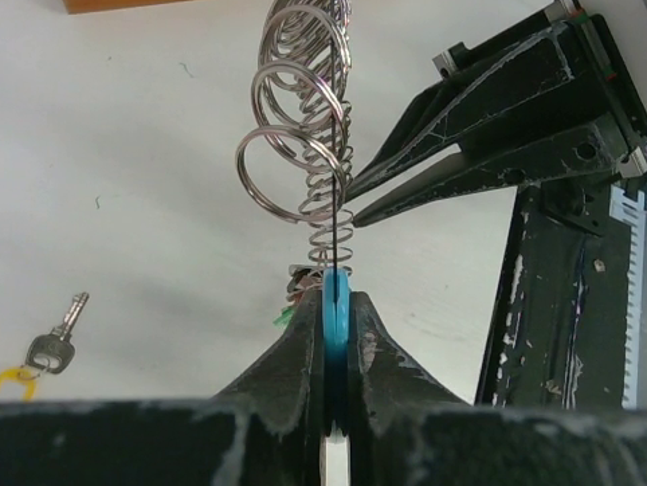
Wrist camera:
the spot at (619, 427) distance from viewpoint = 0.03 metres
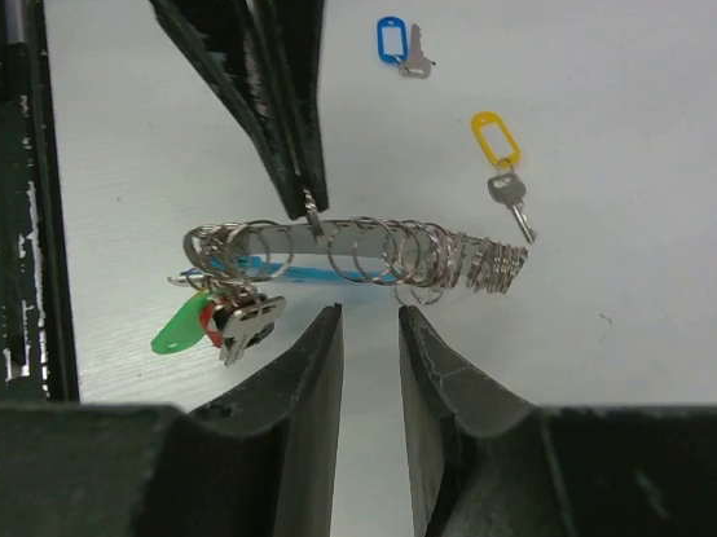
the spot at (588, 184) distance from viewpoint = 0.34 metres
